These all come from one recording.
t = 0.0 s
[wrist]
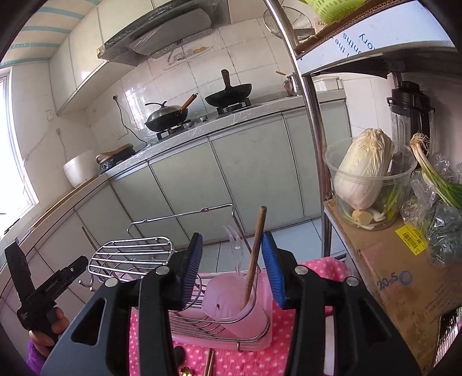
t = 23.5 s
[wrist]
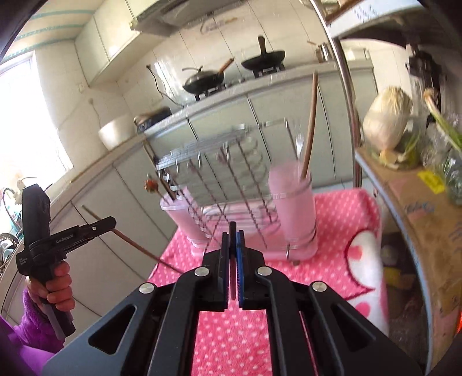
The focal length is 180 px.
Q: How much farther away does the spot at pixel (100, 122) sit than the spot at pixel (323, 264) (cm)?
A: 100.7
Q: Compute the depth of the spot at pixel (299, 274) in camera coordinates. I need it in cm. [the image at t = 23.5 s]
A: 26.8
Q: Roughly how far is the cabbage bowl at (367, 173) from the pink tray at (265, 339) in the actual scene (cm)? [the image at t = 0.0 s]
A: 35.2
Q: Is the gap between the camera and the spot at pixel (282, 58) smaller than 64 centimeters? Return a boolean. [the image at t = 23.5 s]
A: False
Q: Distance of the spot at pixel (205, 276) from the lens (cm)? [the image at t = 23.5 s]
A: 7.6
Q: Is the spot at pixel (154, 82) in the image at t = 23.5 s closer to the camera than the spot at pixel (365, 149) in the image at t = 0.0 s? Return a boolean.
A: False
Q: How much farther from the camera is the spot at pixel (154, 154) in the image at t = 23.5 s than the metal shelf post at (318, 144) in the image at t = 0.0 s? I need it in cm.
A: 82.1
